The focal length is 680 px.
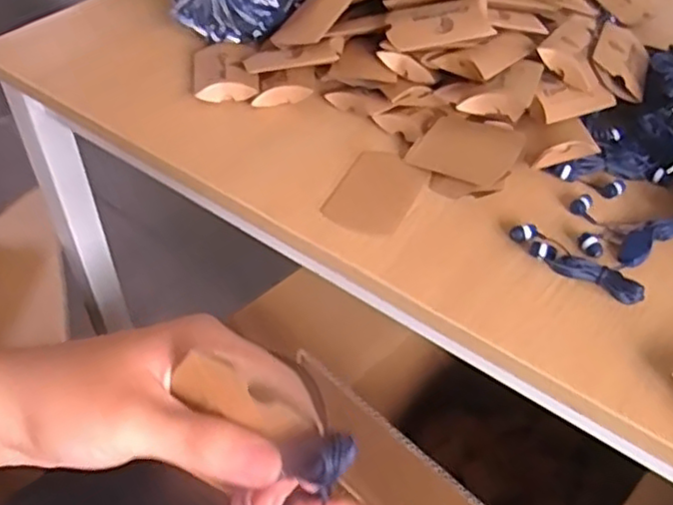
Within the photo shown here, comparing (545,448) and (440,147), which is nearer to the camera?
(440,147)

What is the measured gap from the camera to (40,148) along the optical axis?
69.1cm

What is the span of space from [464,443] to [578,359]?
62.2 cm

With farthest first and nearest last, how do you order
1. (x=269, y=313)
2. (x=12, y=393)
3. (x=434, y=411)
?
(x=434, y=411) > (x=269, y=313) > (x=12, y=393)

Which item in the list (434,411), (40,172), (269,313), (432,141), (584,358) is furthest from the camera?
(434,411)

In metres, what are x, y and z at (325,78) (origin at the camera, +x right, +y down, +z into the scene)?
(-0.010, -0.154, 0.593)

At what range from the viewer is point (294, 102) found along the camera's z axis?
0.569 meters

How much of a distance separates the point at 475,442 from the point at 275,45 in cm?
65.0

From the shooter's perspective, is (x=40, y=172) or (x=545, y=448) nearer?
(x=40, y=172)

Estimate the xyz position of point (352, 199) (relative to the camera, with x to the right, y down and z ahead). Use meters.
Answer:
(0.012, -0.039, 0.497)

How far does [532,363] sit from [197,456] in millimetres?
231

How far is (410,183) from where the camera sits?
0.511m

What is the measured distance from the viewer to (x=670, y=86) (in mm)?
522

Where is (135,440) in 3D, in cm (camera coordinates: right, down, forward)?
(-7.3, 6.8, 25.0)

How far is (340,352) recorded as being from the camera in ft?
2.606

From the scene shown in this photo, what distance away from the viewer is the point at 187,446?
0.807 ft

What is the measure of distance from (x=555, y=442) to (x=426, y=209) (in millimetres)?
566

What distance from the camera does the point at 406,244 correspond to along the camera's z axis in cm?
46.6

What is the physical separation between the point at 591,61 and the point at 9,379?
18.92 inches

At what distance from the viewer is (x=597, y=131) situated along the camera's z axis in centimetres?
55.0

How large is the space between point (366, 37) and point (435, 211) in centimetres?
17.9

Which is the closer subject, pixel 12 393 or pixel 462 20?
pixel 12 393

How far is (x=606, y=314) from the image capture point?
429mm
